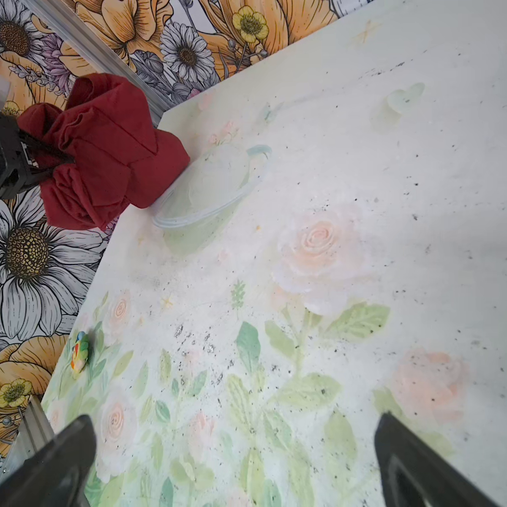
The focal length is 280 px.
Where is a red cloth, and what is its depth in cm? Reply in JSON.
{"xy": [130, 157], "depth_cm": 46.5}
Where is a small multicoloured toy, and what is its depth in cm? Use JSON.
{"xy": [82, 340], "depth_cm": 52.8}
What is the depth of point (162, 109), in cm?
76.9
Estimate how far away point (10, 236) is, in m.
0.59
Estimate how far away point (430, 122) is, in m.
0.26
